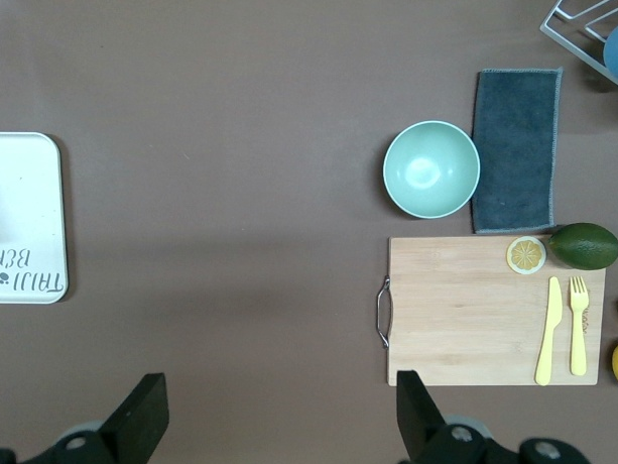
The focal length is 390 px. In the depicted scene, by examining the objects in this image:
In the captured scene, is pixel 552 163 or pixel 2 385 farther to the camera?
pixel 2 385

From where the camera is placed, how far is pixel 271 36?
57.3cm

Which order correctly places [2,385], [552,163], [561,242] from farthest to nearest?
[2,385] > [552,163] > [561,242]

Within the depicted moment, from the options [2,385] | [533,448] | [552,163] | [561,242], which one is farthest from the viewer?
[2,385]

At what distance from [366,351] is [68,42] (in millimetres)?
654

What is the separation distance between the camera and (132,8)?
1.878 feet

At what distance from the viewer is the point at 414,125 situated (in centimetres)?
53.2

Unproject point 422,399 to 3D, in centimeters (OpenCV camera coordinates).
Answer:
(3.6, 5.3, 12.3)

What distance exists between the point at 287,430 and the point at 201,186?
1.366 feet

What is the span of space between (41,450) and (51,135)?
1.695 ft

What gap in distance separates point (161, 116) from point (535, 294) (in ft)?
2.068

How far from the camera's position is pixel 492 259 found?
59.0cm

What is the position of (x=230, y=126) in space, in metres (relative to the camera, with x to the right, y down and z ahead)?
(-0.118, -0.158, 0.587)

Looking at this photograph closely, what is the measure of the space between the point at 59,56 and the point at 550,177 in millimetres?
759

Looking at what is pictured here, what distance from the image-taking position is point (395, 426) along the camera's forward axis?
626 mm

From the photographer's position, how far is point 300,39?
1.879 ft

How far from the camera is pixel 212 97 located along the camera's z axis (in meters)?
0.583

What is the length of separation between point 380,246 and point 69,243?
1.601ft

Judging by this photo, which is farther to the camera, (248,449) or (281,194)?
(248,449)

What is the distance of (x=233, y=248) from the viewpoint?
0.605m

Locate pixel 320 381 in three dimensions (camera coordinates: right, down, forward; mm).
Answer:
(18, 240, 622)

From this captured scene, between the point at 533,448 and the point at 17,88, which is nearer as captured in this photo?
the point at 533,448

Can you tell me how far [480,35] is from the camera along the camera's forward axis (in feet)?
1.866
